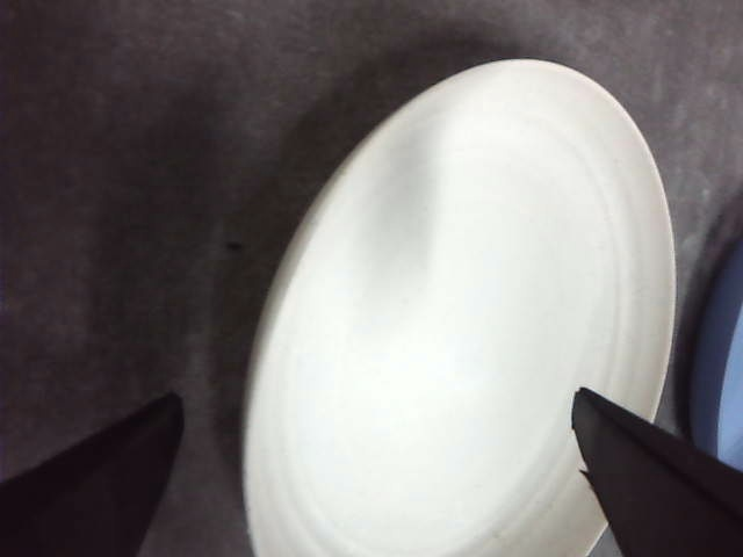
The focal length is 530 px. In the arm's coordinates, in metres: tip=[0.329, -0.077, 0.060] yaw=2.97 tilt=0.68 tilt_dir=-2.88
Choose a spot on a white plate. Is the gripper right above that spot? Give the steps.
White plate: at (478, 269)
Where the gripper would land: (307, 371)
Offset right in the image ≈ 0.072 m
Offset up in the image ≈ 0.026 m
Image right, in the arm's axes = (cos(yaw), sin(yaw)) = (cos(2.97), sin(2.97)) = (-0.985, 0.171)
Image up, in the arm's axes = (-sin(yaw), cos(yaw)) = (-0.171, -0.985)
Move = offset right × image right + offset up × image up = 0.072 × (-0.985, 0.171) + 0.026 × (-0.171, -0.985) = (-0.075, -0.013) m
Goal = tip + move = (0.329, -0.077) + (-0.075, -0.013) = (0.254, -0.090) m
Length of the move = √((-0.075)² + (-0.013)²) = 0.076 m
Lined up (within 0.02 m)? 0.076 ≥ 0.02, so no
